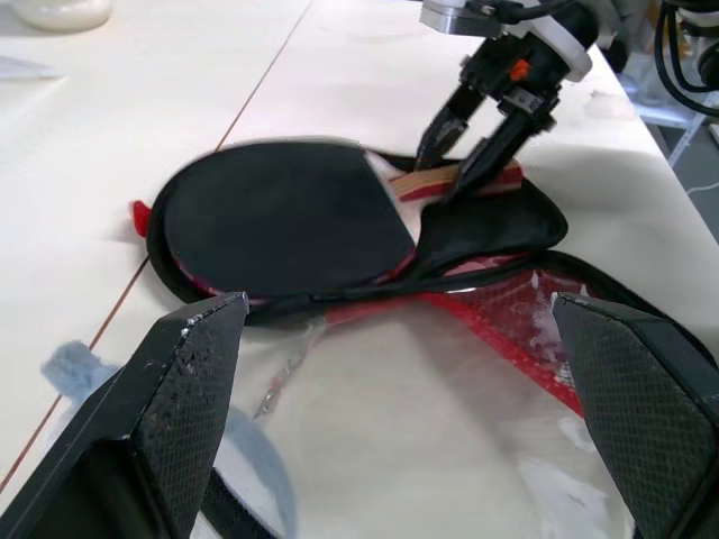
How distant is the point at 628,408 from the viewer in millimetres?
74

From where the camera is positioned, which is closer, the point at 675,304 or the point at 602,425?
the point at 602,425

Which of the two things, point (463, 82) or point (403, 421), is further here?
point (463, 82)

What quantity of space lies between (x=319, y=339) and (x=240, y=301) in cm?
14.8

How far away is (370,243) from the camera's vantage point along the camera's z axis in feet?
0.937

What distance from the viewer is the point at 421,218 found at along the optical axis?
30.7 centimetres

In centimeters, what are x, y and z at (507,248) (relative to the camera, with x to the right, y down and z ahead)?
(9.6, -1.5, 28.6)

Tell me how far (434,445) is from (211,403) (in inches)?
6.15

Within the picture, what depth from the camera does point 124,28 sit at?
0.521m

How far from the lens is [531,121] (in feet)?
0.920

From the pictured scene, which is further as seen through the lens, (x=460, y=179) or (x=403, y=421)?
(x=460, y=179)

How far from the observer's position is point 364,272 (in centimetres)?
26.8

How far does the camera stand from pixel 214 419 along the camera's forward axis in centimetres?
8.0

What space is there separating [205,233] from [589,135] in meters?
0.366

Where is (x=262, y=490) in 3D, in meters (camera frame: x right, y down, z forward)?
(-0.041, 0.093, 0.189)

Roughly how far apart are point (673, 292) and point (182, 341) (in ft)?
1.051

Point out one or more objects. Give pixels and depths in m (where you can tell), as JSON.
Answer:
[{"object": "table tennis paddle", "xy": [285, 215], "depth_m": 0.302}, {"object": "pale worktop", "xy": [145, 112]}, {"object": "open case", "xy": [482, 240], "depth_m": 0.294}]

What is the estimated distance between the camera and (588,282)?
0.283m
